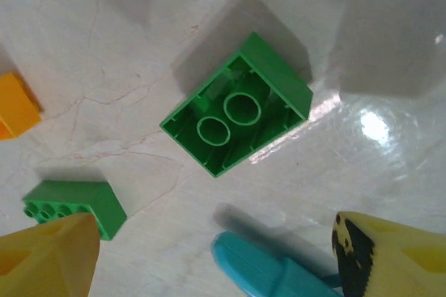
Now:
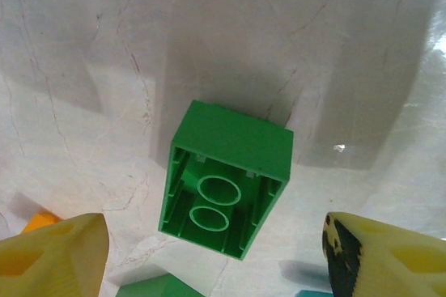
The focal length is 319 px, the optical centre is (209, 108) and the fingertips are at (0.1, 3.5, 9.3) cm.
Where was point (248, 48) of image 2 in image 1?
[319, 12]
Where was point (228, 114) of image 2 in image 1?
[276, 55]
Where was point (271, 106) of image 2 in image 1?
[304, 67]
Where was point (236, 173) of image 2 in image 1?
[264, 100]
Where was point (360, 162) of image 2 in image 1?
[340, 141]
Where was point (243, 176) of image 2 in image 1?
[264, 106]
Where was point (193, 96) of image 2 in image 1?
[252, 30]
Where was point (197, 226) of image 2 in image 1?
[197, 134]
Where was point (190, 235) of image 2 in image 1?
[183, 140]
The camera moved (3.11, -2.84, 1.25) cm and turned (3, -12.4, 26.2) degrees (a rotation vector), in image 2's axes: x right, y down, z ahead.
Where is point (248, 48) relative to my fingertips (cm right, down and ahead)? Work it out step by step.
Same point in image 1: (319, 12)
Lens distortion: small
Corrected for the turn = (319, 12) rotated by (-3, 12.4, -26.2) degrees = (342, -35)
Disparity in x = 342 - 248 = 94 px
Pixels from centre = 342 - 209 = 133 px
Depth = (focal length * move right - pixels from centre * move ahead) / disparity = (319 * 3.11 - 133 * 1.25) / 94 = (992.09 - 166.25) / 94 = 825.84 / 94 = 8.8 cm
Right of the camera = (x - centre x) * depth / focal length = (248 - 209) * 8.8 / 319 = 1.1 cm
Down from the camera = (y - centre y) * depth / focal length = (48 - 108) * 8.8 / 319 = -1.7 cm
From the fingertips = (right, down, depth) - fingertips = (1.1, -1.7, 8.8) - (0.1, 3.5, 9.3) = (1.0, -5.2, -0.5) cm
If I closed now, would that point be between the fingertips? no
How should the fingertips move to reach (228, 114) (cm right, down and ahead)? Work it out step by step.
Same point in image 1: (276, 55)
Lens distortion: small
Corrected for the turn = (276, 55) rotated by (-3, 12.4, -26.2) degrees = (320, 27)
Disparity in x = 320 - 228 = 92 px
Pixels from centre = 320 - 209 = 111 px
Depth = (focal length * move right - pixels from centre * move ahead) / disparity = (319 * 3.11 - 111 * 1.25) / 92 = (992.09 - 138.75) / 92 = 853.34 / 92 = 9.3 cm
Right of the camera = (x - centre x) * depth / focal length = (228 - 209) * 9.3 / 319 = 0.6 cm
Down from the camera = (y - centre y) * depth / focal length = (114 - 108) * 9.3 / 319 = 0.2 cm
From the fingertips = (right, down, depth) - fingertips = (0.6, 0.2, 9.3) - (0.1, 3.5, 9.3) = (0.5, -3.3, 0.0) cm
If I closed now, would that point be between the fingertips? no
